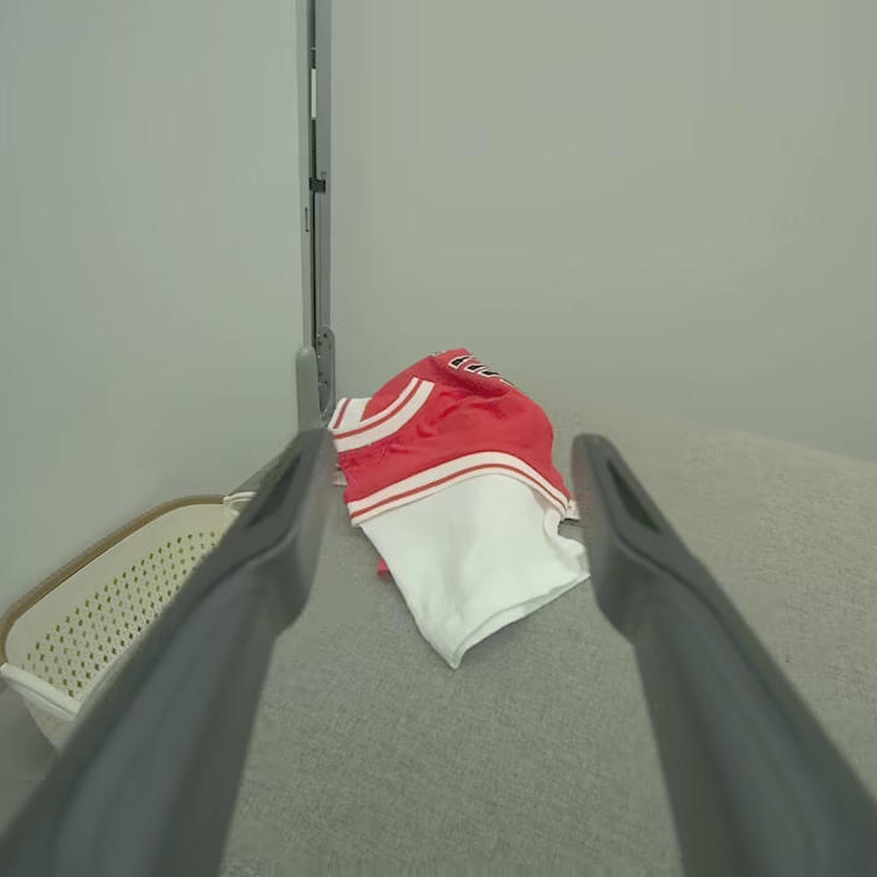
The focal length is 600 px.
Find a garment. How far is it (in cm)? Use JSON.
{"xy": [453, 495], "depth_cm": 36.9}
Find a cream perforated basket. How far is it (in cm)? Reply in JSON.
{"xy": [63, 635], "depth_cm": 62.6}
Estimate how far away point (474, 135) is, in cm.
87.0
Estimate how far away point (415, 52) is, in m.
0.854
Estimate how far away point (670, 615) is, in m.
0.071
